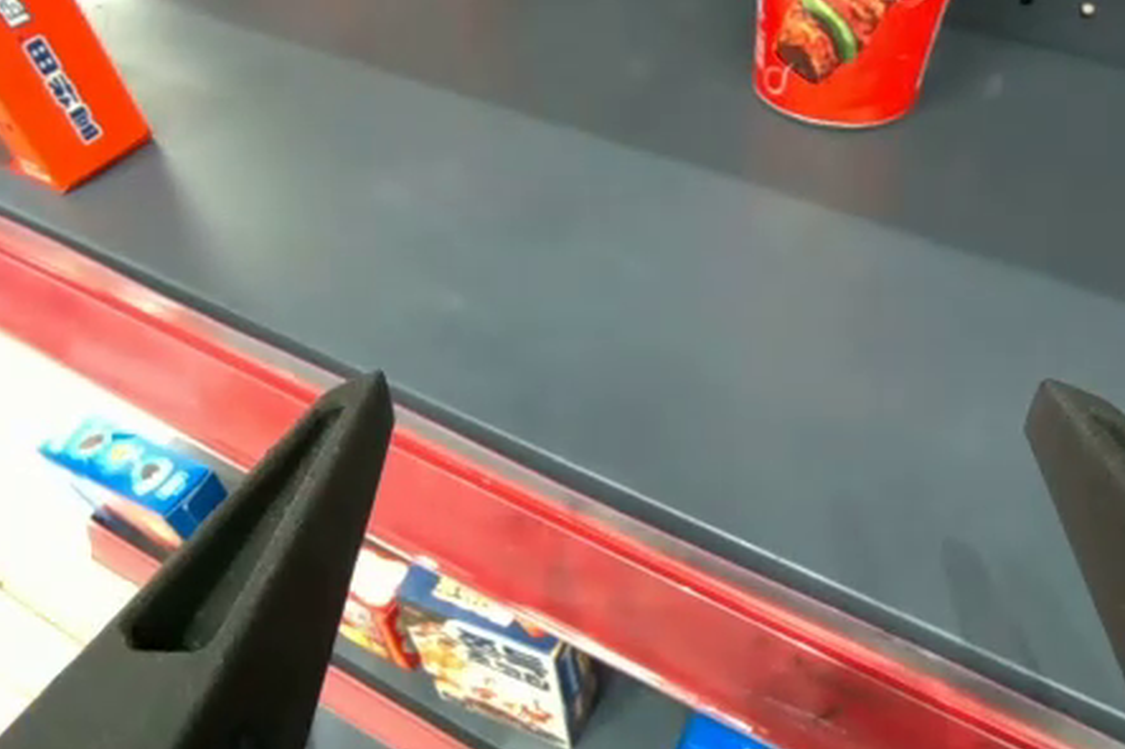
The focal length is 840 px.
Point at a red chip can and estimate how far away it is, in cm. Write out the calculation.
Pixel: (849, 24)
Edge pixels: (755, 49), (928, 49)
Size in pixels = 928 - 755 = 173 px
Physical size ≈ 6.6 cm
Distance from the camera = focal length · physical size / size in pixels = 840 · 6.6 / 173 = 32.0 cm
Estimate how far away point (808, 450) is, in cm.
24.3
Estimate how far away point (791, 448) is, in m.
0.244
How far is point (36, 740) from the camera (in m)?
0.067
